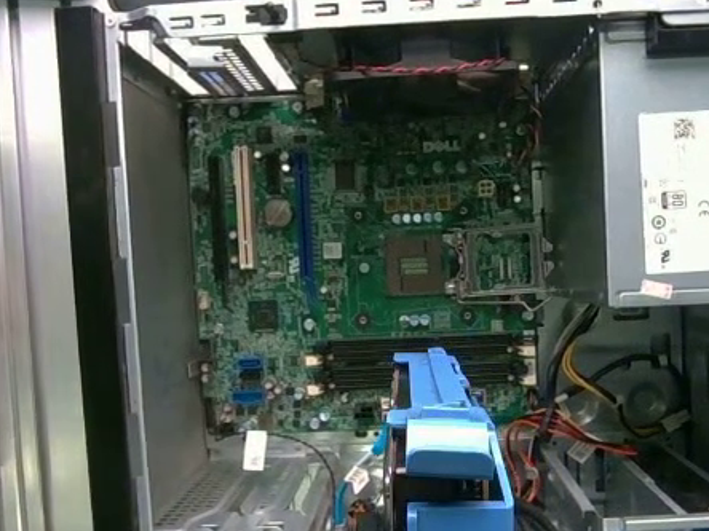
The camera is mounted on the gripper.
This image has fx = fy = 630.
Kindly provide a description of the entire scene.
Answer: An opened metal computer case is viewed from above, with a green circuit board bearing the Dell name mounted inside it. A grey power supply with a white label occupies the upper right, and black, red and yellow cables run beneath it. A blue plastic bracket stands in the foreground near the bottom, in front of the black memory slots.
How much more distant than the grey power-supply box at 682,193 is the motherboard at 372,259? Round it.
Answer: Approximately 16 cm.
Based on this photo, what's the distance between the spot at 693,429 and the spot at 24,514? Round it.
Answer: Approximately 51 cm.
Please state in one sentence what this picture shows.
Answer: The picture shows the interior of an open desktop computer case, with a green Dell motherboard, a grey power supply and a blue plastic bracket visible.
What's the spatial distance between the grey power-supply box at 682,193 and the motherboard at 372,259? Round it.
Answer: Approximately 22 cm.
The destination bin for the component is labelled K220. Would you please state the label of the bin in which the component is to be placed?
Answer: The component is to be placed in the bin labelled K220.
